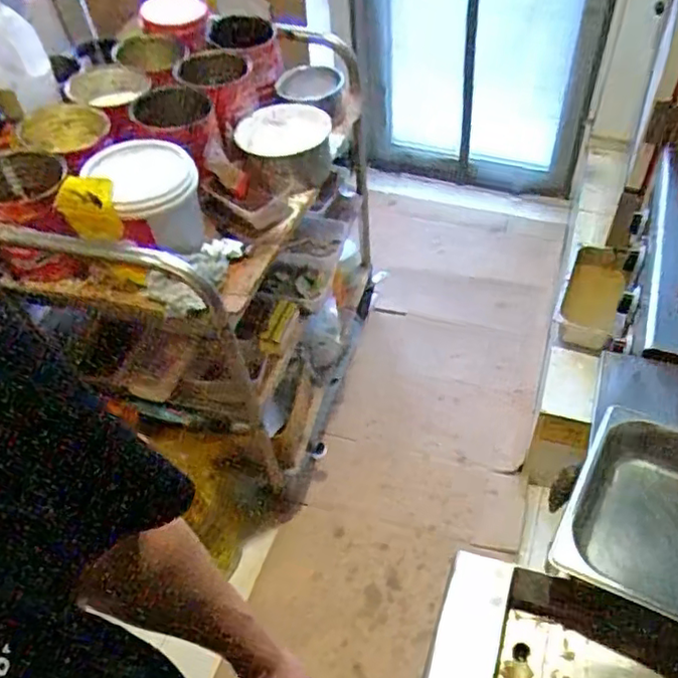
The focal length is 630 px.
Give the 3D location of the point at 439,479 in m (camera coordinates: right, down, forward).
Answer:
(0.276, 0.386, 1.676)

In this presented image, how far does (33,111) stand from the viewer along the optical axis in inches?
45.35

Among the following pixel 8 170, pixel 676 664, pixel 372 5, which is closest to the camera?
pixel 676 664

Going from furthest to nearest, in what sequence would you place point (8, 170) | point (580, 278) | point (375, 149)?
point (375, 149) > point (580, 278) > point (8, 170)

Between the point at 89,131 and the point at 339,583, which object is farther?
the point at 339,583

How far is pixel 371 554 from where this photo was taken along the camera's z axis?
1527mm

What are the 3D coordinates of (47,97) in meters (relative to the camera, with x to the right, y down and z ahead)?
(-0.458, -0.381, 1.134)

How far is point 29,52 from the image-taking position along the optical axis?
111.1 cm

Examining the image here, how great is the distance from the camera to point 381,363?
1.932 m

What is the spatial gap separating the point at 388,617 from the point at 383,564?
0.134 meters

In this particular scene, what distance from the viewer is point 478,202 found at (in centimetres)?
189.1

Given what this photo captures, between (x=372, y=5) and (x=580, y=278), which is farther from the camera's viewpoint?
(x=372, y=5)

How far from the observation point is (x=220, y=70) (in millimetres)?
1210

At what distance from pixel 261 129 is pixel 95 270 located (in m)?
0.390

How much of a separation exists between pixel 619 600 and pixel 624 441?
0.751 ft

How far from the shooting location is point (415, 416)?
1828mm

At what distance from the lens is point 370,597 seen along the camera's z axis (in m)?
1.441

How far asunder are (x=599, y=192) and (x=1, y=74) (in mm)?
1288

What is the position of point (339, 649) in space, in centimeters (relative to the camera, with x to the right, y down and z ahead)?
(0.2, 70.3, 137.8)

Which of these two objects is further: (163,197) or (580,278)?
(580,278)

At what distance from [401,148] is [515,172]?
380 mm

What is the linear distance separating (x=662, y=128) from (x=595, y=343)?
469 millimetres

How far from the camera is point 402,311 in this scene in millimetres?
1954
